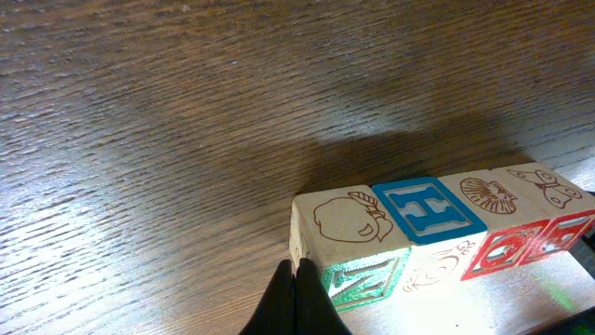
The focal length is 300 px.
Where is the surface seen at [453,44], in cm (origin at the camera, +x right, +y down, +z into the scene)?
(4.6, -3.7, 8.9)

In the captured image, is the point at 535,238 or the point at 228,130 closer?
the point at 228,130

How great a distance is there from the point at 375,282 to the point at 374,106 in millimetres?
56

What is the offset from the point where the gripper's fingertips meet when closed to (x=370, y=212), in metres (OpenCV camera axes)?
(0.025, -0.019, 0.007)

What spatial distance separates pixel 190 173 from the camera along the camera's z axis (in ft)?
0.29

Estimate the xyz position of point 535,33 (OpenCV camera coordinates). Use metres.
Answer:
(0.076, -0.043, 0.095)

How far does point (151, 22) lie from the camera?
0.06 metres

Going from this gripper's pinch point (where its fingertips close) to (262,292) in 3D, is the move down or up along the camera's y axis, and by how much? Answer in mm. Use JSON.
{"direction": "down", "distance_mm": 23}

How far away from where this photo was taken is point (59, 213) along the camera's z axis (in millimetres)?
84

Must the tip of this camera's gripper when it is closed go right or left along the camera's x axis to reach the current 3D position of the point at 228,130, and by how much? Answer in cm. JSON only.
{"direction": "left", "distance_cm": 1.9}

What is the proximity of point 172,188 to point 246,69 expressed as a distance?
0.04m

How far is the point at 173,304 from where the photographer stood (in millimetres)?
123

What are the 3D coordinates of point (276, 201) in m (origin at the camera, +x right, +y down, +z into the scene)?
(-0.008, 0.012, 0.106)

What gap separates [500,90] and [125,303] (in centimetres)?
15.9

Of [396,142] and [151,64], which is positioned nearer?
[151,64]

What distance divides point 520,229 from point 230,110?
10.8 centimetres

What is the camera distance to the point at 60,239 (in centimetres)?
8.9

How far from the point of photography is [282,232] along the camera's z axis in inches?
4.58

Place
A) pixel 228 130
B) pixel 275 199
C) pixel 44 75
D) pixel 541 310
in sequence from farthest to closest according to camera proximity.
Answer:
pixel 541 310 > pixel 275 199 > pixel 228 130 > pixel 44 75

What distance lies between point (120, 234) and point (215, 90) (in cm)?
5.7

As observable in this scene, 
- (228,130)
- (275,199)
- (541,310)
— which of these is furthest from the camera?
(541,310)

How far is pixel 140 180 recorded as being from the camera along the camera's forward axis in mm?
85

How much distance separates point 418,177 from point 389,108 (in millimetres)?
39

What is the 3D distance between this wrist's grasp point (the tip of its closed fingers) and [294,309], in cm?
2.6

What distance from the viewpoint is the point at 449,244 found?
0.10 metres

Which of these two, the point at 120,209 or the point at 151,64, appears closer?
the point at 151,64

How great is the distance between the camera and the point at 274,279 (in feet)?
0.26
